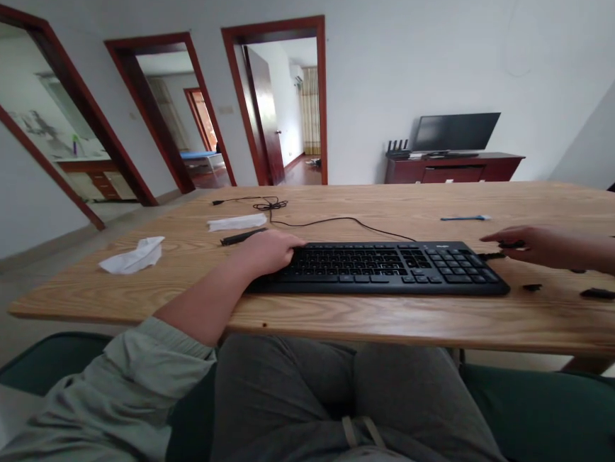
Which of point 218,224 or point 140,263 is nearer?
point 140,263

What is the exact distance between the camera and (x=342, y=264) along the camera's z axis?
374mm

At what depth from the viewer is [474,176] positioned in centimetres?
215.7

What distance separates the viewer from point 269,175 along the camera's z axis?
2.898 meters

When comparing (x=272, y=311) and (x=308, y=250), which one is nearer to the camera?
(x=272, y=311)

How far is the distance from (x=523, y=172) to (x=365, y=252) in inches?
108.29

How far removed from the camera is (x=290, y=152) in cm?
480.8

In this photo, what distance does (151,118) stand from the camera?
7.538 ft

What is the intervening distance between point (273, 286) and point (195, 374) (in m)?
0.154

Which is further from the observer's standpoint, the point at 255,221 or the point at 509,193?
the point at 509,193

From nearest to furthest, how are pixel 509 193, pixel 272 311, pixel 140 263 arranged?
pixel 272 311
pixel 140 263
pixel 509 193

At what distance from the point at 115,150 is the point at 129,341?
2918mm

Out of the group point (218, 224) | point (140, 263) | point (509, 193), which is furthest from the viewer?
point (509, 193)

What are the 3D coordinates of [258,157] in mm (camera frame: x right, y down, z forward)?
(-606, -1180, 2679)

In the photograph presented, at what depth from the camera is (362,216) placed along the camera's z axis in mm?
586

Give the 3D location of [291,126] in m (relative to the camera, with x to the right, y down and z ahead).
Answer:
(-0.364, -3.061, 4.846)

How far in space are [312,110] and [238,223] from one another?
6.404 meters

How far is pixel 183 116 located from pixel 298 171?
3.278 m

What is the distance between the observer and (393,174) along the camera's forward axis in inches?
91.50

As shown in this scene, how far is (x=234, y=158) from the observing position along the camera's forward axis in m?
2.625

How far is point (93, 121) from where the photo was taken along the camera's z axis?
1972 millimetres

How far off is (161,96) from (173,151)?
13.864ft

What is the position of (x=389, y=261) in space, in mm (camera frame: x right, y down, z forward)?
(141, 69, 377)
